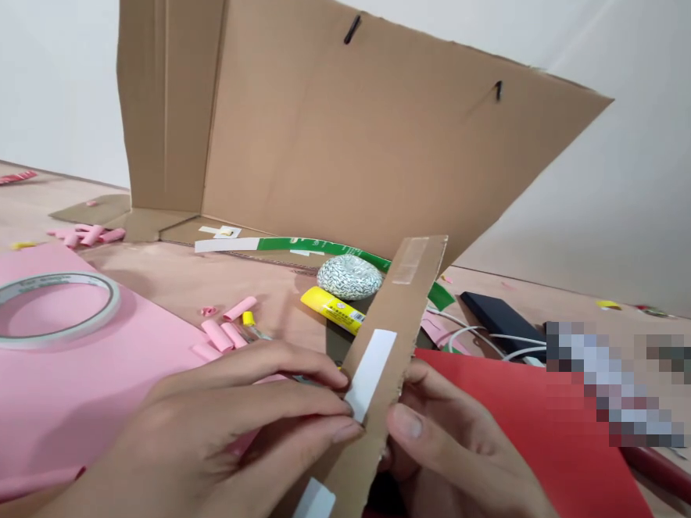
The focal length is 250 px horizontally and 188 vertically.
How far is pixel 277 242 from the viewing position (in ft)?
1.111

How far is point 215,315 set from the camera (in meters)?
0.231

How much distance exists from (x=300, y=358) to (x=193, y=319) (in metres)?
0.154

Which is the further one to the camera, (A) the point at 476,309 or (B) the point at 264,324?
(A) the point at 476,309

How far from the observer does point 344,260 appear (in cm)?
30.5

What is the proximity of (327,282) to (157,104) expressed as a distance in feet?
1.067

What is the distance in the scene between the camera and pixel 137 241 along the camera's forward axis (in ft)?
0.922

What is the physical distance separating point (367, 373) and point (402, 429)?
0.119 feet

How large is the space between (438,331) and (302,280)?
19.6cm

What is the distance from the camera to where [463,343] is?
334mm

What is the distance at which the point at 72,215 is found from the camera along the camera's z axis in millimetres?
279

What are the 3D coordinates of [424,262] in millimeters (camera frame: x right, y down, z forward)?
(61, 3, 206)

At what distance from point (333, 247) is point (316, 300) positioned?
0.135m

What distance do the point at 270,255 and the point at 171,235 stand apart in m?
0.140

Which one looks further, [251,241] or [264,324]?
[251,241]

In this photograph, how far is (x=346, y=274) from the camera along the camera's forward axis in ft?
0.926

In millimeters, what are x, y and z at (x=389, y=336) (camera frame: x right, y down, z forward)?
(28, 67, 165)

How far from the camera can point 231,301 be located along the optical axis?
25.5 centimetres

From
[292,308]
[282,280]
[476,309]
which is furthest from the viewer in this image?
[476,309]

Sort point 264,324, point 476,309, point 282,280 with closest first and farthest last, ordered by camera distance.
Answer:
point 264,324 < point 282,280 < point 476,309

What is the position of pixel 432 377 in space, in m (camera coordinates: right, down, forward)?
(0.055, 0.101, 0.168)

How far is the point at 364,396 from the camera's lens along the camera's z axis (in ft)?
0.465

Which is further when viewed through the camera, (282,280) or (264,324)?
(282,280)
